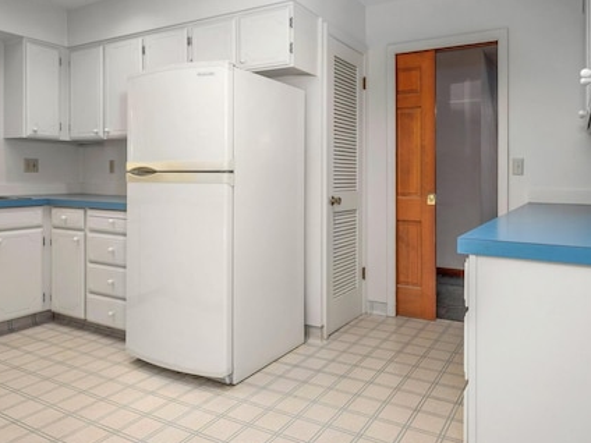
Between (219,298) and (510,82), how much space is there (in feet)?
7.48

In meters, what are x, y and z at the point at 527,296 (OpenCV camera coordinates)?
(0.56, 0.18, 1.02)

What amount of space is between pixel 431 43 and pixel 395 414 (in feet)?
8.08

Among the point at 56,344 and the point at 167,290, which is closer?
the point at 167,290

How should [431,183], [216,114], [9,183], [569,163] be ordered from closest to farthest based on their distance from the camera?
[216,114], [569,163], [431,183], [9,183]

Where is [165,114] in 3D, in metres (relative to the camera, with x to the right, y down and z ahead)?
(-0.64, -0.53, 2.35)

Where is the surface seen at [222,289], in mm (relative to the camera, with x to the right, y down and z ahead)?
(-341, 326, 2242)

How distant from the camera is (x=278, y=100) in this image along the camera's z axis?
2530 mm

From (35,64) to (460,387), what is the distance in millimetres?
3772

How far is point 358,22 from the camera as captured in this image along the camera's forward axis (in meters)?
3.28

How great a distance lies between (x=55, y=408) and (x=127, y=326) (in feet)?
1.78

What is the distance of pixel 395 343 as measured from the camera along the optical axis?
2811 millimetres

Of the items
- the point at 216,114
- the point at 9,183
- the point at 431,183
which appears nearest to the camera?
the point at 216,114

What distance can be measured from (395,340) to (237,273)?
1.20 meters

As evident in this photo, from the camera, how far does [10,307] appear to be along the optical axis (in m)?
3.26

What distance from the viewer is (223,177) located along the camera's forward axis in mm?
2216

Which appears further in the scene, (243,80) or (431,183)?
(431,183)

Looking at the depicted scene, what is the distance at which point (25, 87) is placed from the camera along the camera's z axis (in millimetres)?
3660

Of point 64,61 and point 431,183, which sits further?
point 64,61

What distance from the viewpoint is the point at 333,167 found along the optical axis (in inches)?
118

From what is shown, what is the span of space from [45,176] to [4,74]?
32.6 inches

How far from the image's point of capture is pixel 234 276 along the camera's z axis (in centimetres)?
228

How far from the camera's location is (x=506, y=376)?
3.45ft
